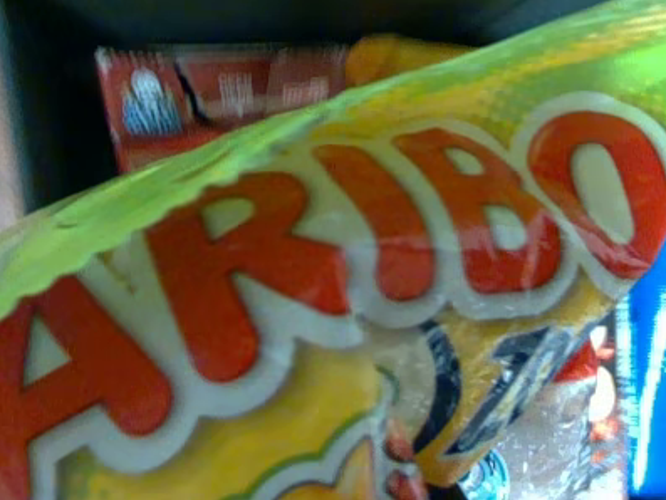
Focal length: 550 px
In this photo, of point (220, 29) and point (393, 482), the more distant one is point (220, 29).
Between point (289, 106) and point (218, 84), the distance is 1.7 cm.
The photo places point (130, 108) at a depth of 11.6 cm.
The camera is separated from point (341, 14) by 12.3 cm.
